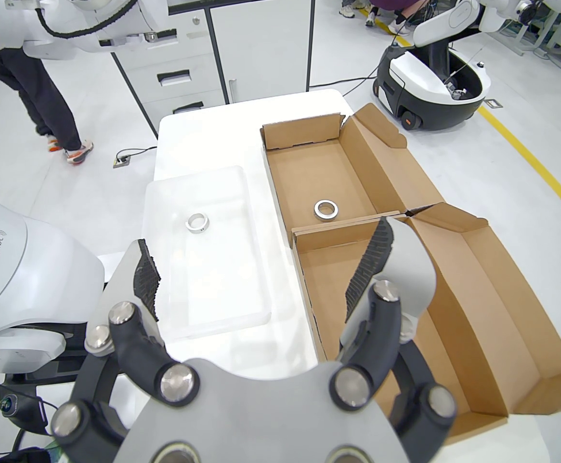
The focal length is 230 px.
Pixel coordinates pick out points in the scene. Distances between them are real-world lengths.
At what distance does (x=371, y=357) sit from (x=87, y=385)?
0.085m

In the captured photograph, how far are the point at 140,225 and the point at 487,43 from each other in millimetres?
3925

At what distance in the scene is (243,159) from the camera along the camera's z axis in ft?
1.977

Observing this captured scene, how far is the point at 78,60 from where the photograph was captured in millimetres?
2402

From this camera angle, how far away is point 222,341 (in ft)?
1.274

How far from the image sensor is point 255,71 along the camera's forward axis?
0.919 m

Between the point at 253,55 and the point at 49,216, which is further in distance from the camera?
the point at 49,216

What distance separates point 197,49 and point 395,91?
4.474ft

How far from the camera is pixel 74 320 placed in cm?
40.0

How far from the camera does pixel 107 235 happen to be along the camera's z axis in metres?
1.270

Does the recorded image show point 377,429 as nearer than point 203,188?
Yes

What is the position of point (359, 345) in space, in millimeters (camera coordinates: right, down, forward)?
(22, 33, 68)

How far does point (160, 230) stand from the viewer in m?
0.498

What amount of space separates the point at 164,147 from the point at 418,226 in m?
0.663

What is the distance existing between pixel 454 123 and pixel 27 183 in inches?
119.29

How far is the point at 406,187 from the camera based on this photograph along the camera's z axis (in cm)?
50.4

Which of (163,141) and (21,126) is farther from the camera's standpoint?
(21,126)

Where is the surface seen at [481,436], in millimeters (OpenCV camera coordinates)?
(297, 301, 323)

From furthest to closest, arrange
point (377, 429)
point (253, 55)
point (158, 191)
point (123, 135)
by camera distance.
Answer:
point (123, 135), point (253, 55), point (158, 191), point (377, 429)

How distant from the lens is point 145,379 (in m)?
0.060

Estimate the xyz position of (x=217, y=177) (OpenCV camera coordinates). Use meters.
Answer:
(-0.144, -0.119, 0.502)

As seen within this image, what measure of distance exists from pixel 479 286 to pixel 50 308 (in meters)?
0.751

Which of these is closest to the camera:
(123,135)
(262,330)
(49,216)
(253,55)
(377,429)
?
(377,429)
